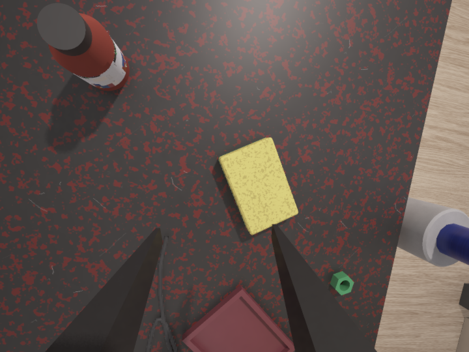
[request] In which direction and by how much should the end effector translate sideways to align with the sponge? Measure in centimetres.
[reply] Right by 4.5 cm
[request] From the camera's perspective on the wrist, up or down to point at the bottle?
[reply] Up
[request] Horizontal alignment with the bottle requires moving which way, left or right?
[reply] Left
